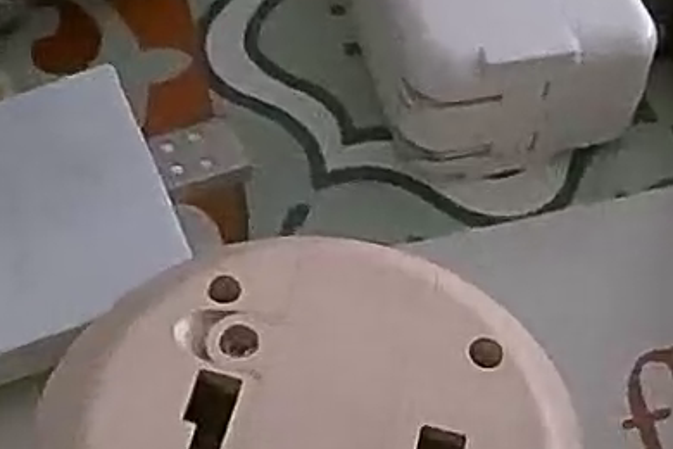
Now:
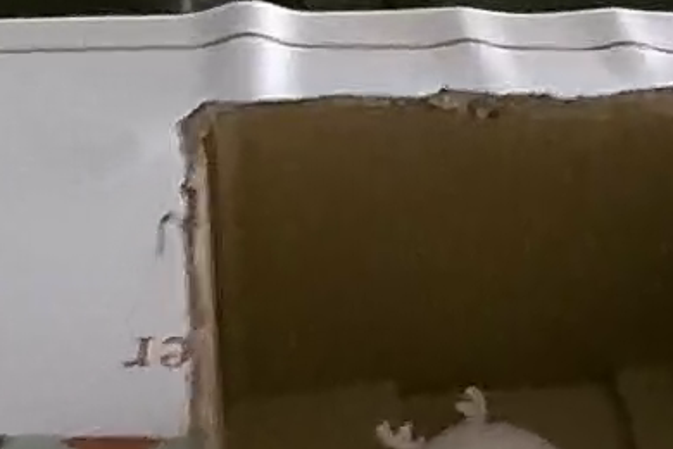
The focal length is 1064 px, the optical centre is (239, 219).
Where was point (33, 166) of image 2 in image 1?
out of view
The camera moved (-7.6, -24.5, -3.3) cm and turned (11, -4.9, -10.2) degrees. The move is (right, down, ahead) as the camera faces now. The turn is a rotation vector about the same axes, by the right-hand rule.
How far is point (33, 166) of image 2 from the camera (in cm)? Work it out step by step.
Same point in image 1: out of view, so can't triangulate
Depth ≈ 52.9 cm
